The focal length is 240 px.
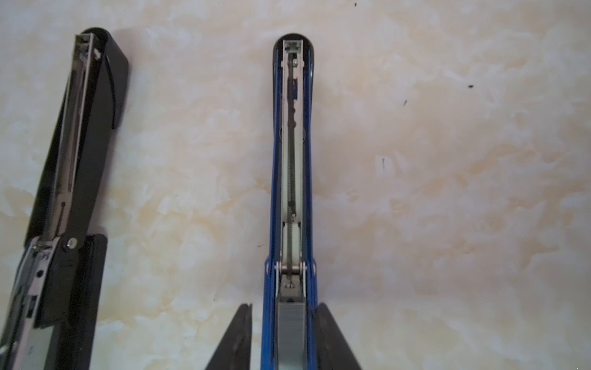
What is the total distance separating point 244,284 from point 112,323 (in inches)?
3.39

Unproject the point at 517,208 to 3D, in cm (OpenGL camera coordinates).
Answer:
(14.4, -1.4, -16.3)

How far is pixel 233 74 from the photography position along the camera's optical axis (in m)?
0.184

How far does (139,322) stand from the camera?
0.142 metres

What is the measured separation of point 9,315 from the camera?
116 millimetres

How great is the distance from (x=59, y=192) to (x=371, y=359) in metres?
0.208

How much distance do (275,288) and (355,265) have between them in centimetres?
5.6

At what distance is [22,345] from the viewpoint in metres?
0.113

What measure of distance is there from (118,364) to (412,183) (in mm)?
215

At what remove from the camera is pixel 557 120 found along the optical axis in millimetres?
177

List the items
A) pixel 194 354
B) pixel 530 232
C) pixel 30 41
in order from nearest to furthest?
pixel 194 354, pixel 530 232, pixel 30 41

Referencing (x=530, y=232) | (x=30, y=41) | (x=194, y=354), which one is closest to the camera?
(x=194, y=354)

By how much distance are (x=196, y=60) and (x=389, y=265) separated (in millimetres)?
202

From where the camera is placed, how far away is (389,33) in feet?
0.635

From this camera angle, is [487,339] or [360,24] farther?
[360,24]

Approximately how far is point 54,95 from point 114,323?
175 mm

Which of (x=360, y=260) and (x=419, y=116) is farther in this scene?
(x=419, y=116)

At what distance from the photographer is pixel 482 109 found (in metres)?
0.179

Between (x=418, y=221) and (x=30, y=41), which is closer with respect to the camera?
(x=418, y=221)

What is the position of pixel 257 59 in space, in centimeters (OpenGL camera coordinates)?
(-3.1, 9.5, -18.7)

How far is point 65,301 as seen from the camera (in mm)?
127

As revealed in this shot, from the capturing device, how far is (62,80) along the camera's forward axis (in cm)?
18.1

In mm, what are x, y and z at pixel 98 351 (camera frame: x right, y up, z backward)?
(-122, -96, -138)
